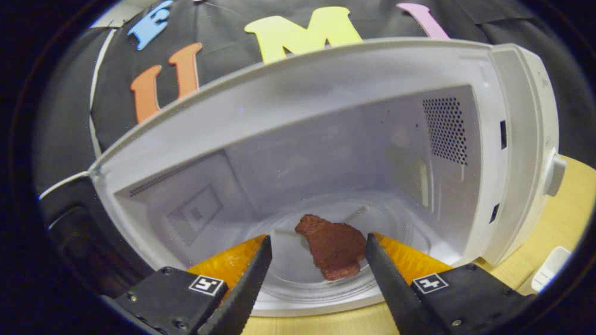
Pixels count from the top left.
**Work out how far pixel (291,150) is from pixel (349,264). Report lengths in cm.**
25.9

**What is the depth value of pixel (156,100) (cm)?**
46.2

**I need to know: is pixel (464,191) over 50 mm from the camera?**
yes

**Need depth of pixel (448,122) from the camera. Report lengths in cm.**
12.3

